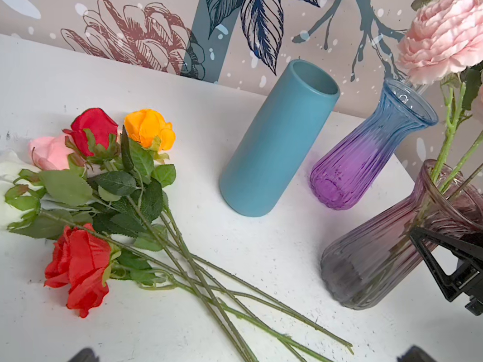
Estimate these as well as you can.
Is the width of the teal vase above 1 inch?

yes

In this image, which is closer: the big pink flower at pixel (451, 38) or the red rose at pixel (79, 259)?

the big pink flower

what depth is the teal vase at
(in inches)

14.6 inches

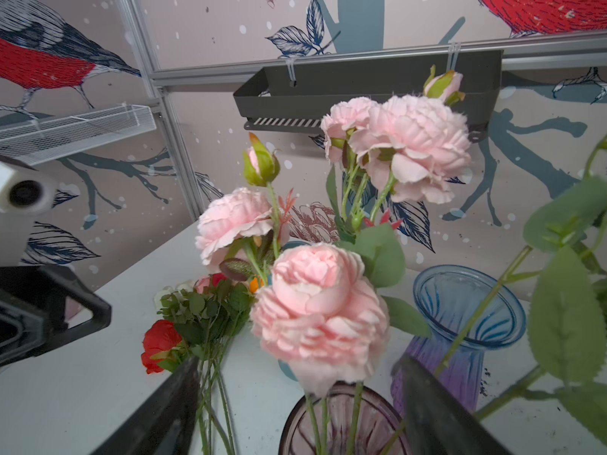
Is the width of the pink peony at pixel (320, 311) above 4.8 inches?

no

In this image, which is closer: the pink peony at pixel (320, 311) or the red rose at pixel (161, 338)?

the pink peony

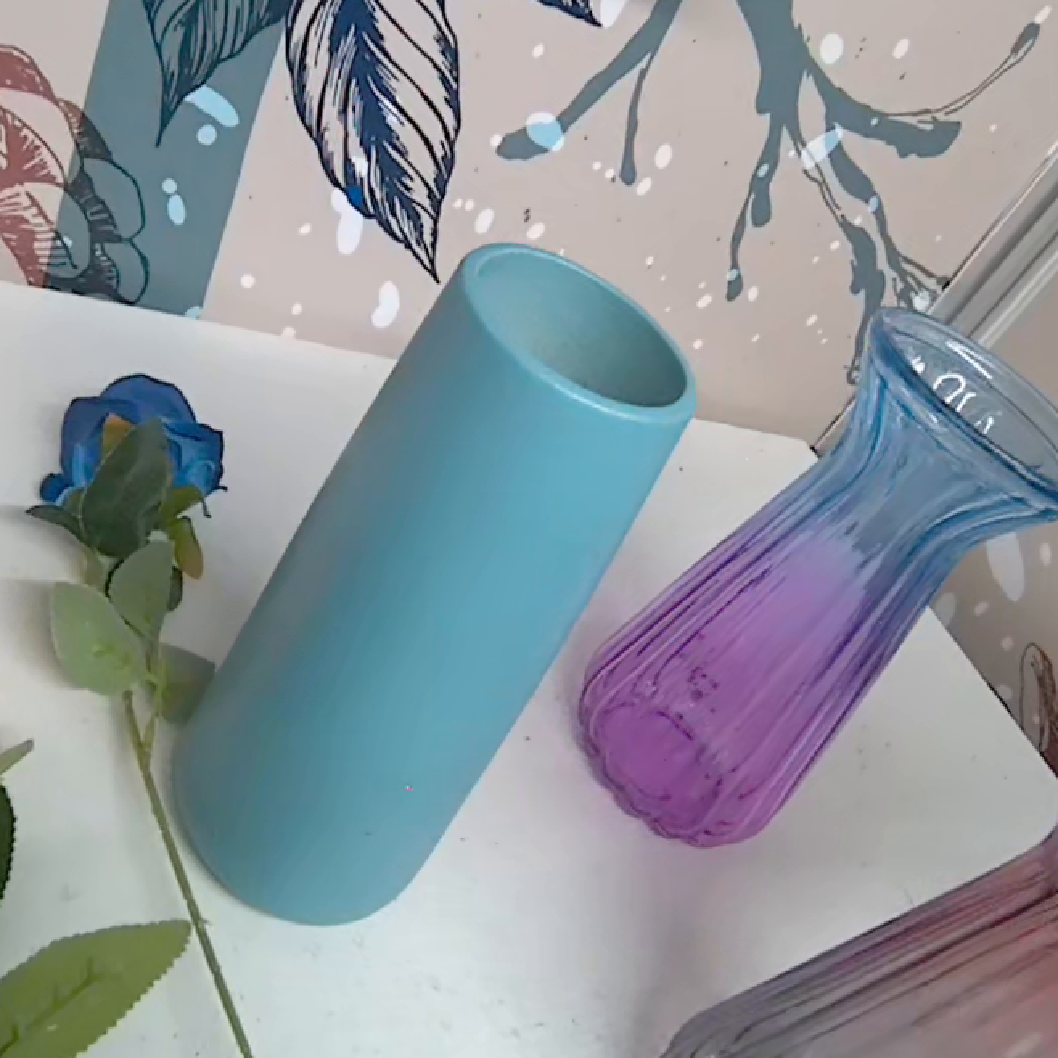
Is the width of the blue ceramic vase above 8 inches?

no

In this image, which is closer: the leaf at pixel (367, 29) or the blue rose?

the blue rose

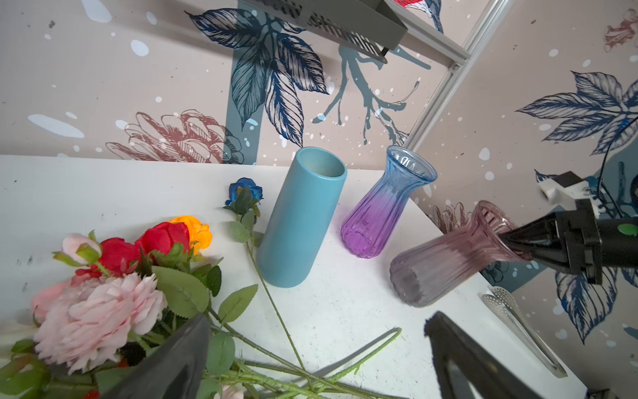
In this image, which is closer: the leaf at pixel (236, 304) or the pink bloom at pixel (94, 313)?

the pink bloom

